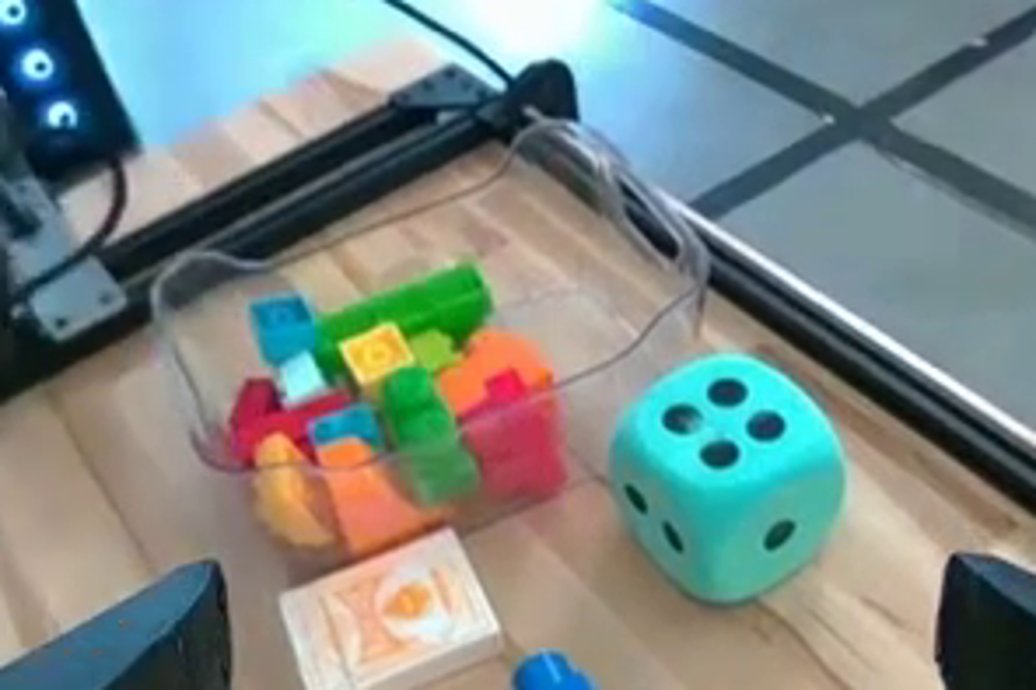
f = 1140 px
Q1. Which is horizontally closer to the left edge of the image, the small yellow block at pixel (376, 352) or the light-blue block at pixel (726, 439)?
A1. the small yellow block

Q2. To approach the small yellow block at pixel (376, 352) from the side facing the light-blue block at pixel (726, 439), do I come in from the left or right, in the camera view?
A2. right

